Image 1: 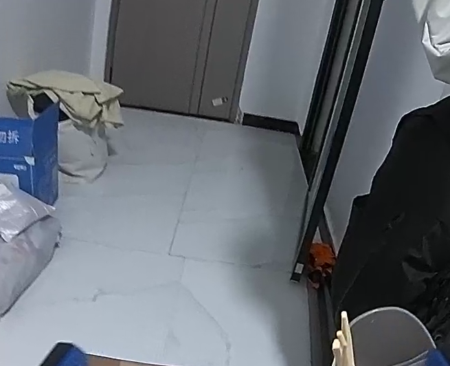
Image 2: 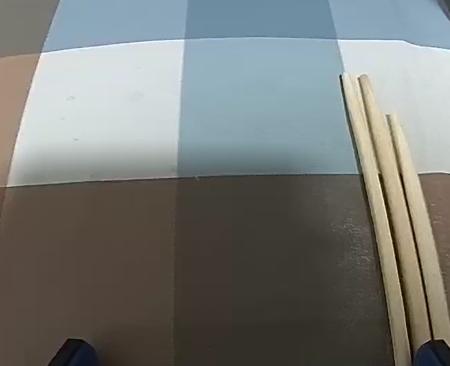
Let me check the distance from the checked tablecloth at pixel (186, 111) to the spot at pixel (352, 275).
My estimate is 0.08 metres.
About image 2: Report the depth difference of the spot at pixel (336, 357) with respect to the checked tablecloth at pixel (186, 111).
Close to -0.04 metres.
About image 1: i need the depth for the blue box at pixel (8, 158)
Maybe 1.21 metres.
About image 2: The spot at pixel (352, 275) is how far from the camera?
0.12 metres, roughly.
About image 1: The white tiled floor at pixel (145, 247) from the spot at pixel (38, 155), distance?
Around 0.46 metres, point to point.
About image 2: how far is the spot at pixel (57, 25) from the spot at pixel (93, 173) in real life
Looks like 0.08 metres.
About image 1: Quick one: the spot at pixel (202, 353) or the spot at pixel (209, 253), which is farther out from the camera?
The spot at pixel (209, 253) sits farther back.
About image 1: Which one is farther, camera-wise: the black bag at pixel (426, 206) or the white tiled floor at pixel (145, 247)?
My answer is the white tiled floor.
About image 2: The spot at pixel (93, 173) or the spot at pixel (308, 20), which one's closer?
Closer: the spot at pixel (93, 173)
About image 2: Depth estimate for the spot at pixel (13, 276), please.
Roughly 0.12 metres from the viewpoint.
